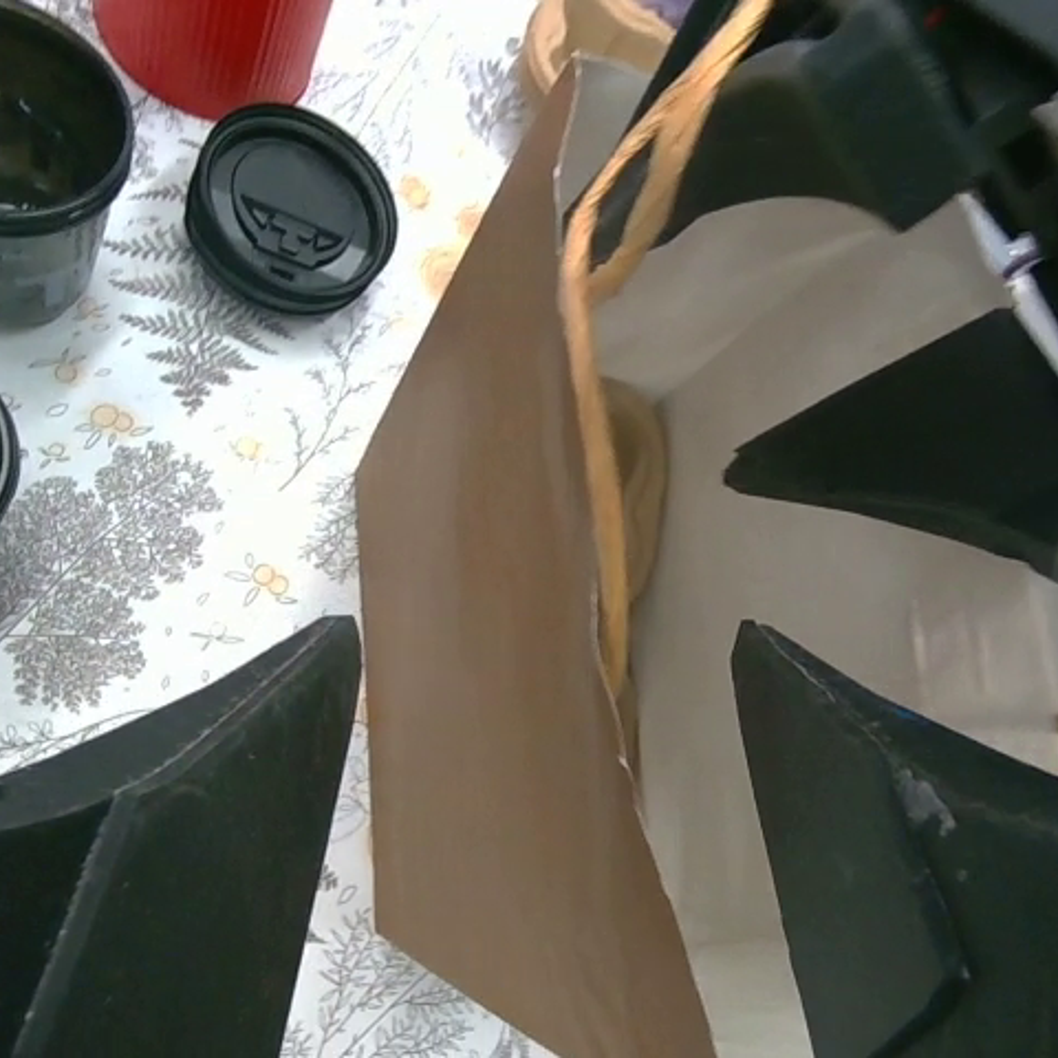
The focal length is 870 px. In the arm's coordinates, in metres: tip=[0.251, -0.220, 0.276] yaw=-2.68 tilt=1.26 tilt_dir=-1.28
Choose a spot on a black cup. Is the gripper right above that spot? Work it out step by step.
Black cup: at (1, 126)
Spot straight below the gripper: (269, 760)
Offset right in the picture ≈ -0.140 m
Offset up in the picture ≈ 0.233 m
Picture right, in the arm's axes = (cos(yaw), sin(yaw)) = (cos(-2.68), sin(-2.68)) = (-0.895, -0.445)
Picture up, in the arm's axes = (-sin(yaw), cos(yaw)) = (0.445, -0.895)
Move = offset right * picture right + offset up * picture up = -0.140 * (-0.895, -0.445) + 0.233 * (0.445, -0.895) = (0.229, -0.146) m
Goal = tip + move = (0.251, -0.220) + (0.229, -0.146) = (0.480, -0.366) m
Length of the move = sqrt(0.229^2 + (-0.146)^2) = 0.272 m
Lined up (within 0.02 m)? 0.272 >= 0.02, so no
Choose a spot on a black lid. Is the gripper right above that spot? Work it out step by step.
Black lid: at (289, 214)
Spot straight below the gripper: (269, 760)
Offset right in the picture ≈ -0.026 m (measured in the arm's xy plane; from this camera angle, the point appears right of the landing spot)
Offset up in the picture ≈ 0.243 m
Picture right, in the arm's axes = (cos(yaw), sin(yaw)) = (cos(-2.68), sin(-2.68)) = (-0.895, -0.445)
Picture up, in the arm's axes = (-sin(yaw), cos(yaw)) = (0.445, -0.895)
Move = offset right * picture right + offset up * picture up = -0.026 * (-0.895, -0.445) + 0.243 * (0.445, -0.895) = (0.131, -0.206) m
Goal = tip + move = (0.251, -0.220) + (0.131, -0.206) = (0.382, -0.426) m
Length of the move = sqrt(0.131^2 + (-0.206)^2) = 0.244 m
Lined up (within 0.02 m)? 0.244 >= 0.02, so no
